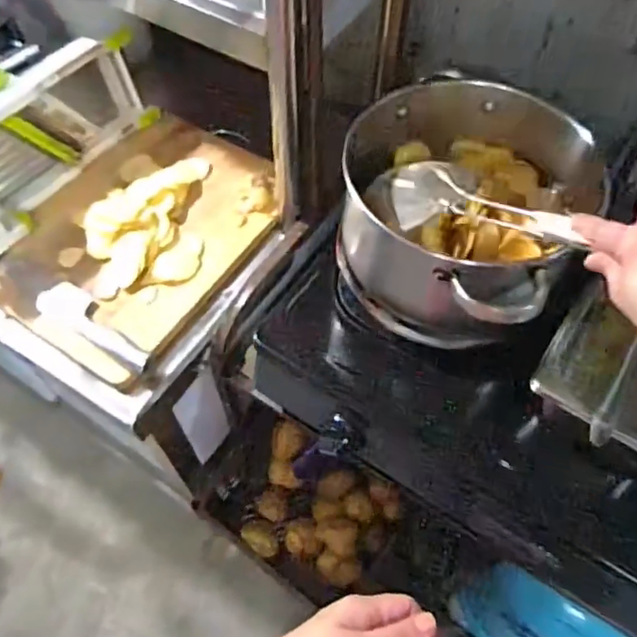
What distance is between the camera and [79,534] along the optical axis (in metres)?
1.319

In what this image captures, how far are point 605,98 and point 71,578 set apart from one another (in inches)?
54.34

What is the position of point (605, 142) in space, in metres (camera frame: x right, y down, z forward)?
(0.386, -0.236, 0.767)

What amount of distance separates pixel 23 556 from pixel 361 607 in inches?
46.07

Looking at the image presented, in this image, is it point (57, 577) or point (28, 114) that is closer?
point (28, 114)

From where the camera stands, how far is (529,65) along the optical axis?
2.461ft

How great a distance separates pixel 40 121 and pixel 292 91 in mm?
386

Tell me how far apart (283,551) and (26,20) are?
39.83 inches

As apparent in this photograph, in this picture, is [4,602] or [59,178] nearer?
[59,178]

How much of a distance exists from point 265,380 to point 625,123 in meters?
0.646

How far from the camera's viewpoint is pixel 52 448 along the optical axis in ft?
4.379

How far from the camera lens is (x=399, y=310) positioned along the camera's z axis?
62.8cm

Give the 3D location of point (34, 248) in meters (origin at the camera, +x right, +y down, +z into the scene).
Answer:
(-0.386, -0.096, 0.776)

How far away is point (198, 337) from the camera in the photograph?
71.8 centimetres

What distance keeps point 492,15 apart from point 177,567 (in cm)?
128.9

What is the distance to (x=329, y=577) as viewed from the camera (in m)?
0.929

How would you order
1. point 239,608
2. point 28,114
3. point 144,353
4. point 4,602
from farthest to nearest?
point 239,608, point 4,602, point 28,114, point 144,353

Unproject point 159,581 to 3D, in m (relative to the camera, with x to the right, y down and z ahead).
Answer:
(-0.373, 0.615, 1.337)

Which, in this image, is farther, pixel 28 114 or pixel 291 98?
pixel 28 114

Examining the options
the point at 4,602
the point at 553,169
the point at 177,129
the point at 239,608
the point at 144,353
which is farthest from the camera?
the point at 239,608

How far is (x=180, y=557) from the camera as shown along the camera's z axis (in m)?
1.364

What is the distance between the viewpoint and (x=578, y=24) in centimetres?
69.7

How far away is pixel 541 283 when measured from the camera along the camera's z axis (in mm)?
497
